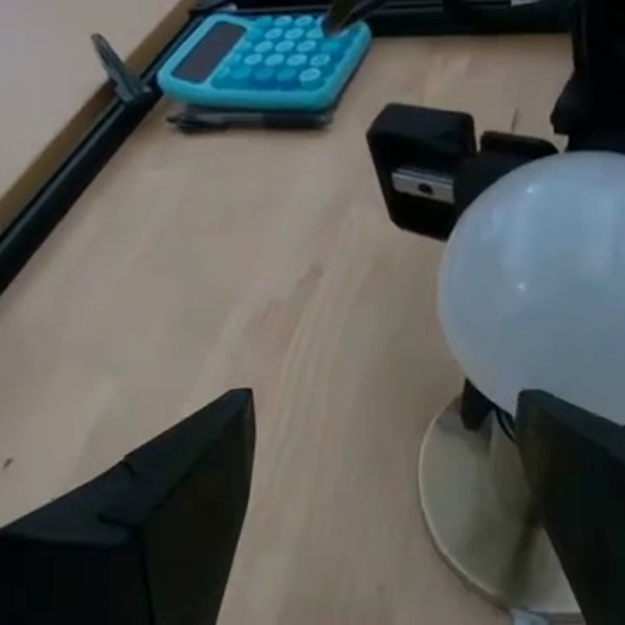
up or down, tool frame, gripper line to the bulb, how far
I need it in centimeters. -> About 2.3 cm up.
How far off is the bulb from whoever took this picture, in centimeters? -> Maybe 12.3 cm.
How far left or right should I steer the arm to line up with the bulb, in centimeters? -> Maybe 4.5 cm right.
